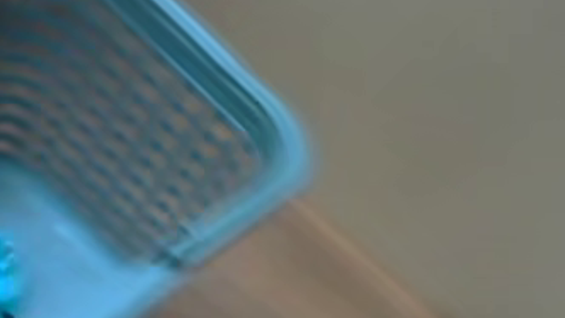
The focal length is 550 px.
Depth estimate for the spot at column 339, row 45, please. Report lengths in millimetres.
685 mm.
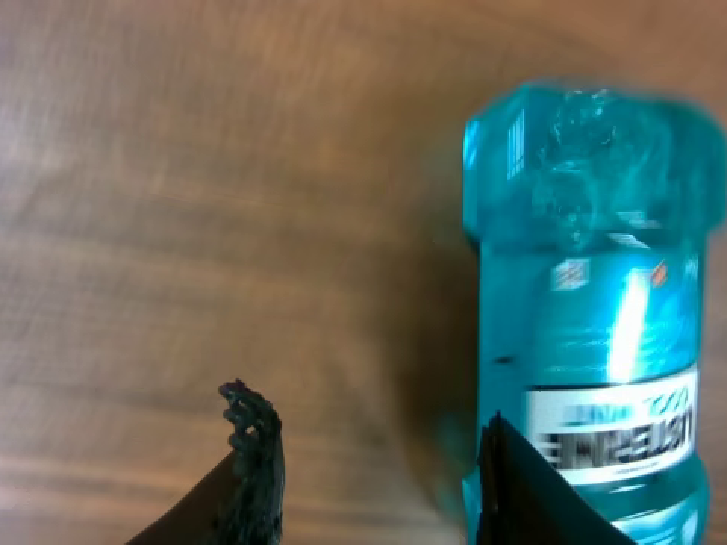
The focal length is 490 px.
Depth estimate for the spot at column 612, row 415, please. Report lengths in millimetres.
111 mm.
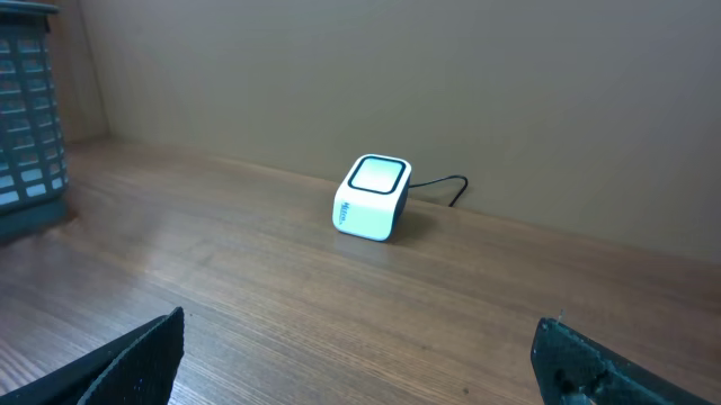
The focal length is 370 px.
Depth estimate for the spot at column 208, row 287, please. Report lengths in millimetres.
404 mm.
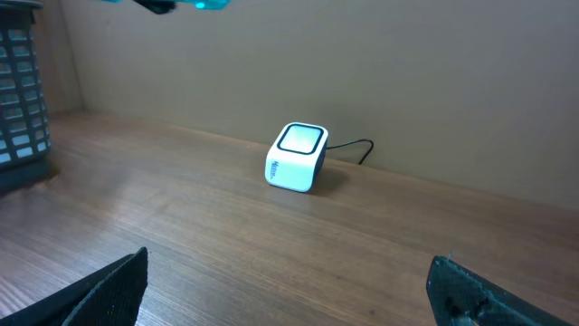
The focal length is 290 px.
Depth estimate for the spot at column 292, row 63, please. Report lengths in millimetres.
615 mm.
